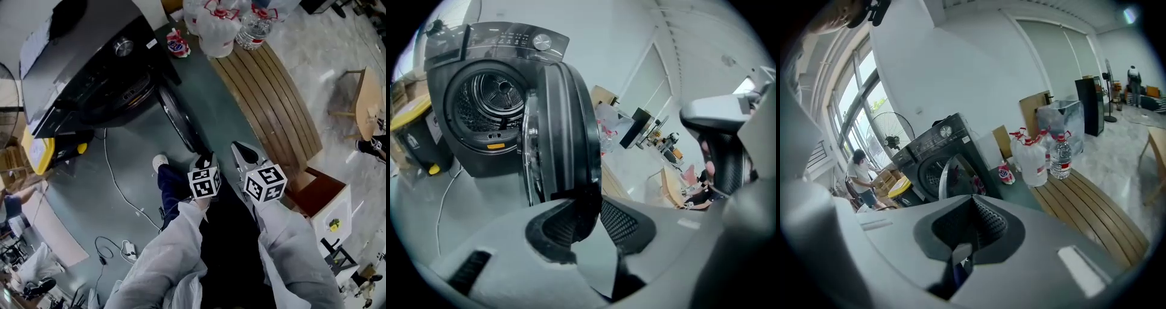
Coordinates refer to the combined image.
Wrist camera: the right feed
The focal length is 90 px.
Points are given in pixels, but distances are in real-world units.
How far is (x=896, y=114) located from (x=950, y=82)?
814 millimetres

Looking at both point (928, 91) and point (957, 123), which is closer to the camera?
point (957, 123)

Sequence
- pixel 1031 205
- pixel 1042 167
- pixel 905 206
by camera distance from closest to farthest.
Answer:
pixel 1031 205 → pixel 1042 167 → pixel 905 206

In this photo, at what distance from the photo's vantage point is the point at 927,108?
44.84 inches

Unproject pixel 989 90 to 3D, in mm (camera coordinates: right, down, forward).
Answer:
(221, -824, 1081)

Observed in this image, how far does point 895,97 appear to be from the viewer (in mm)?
1024

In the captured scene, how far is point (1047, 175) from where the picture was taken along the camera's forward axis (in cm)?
85.2

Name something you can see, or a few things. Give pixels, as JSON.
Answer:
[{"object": "person", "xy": [858, 175]}]

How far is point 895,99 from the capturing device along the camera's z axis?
103.7 centimetres

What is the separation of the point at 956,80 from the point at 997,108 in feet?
2.197

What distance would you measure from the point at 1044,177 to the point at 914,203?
1.461 m

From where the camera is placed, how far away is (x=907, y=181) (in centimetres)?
87.6

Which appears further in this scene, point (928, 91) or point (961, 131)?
point (928, 91)

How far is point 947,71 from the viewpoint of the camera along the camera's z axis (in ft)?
3.134

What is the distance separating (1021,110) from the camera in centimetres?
116.7

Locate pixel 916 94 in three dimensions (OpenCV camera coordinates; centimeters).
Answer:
(-79.1, -81.8, 104.7)

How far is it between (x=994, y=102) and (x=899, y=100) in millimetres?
1400

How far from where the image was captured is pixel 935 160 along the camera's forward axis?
1.848ft
